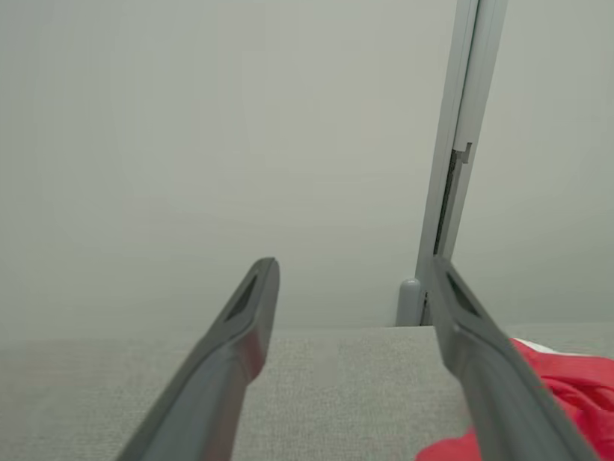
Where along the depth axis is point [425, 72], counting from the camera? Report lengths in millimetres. 531 millimetres.
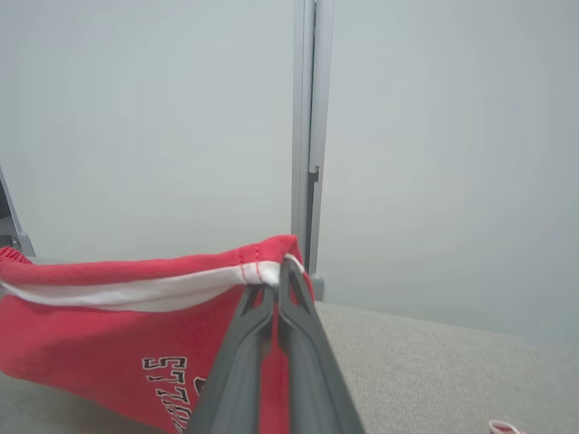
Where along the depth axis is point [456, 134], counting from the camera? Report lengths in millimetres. 567 millimetres.
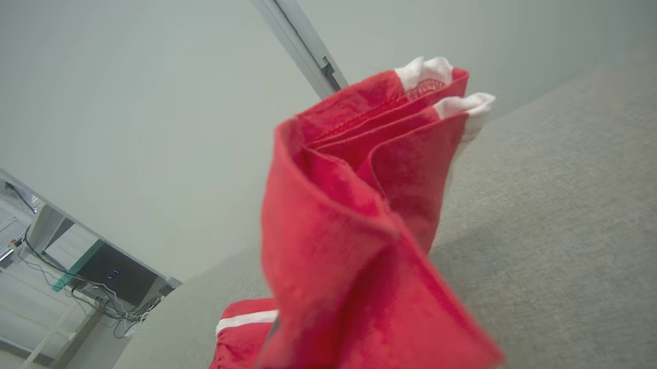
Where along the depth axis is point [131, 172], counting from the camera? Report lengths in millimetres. 757 millimetres.
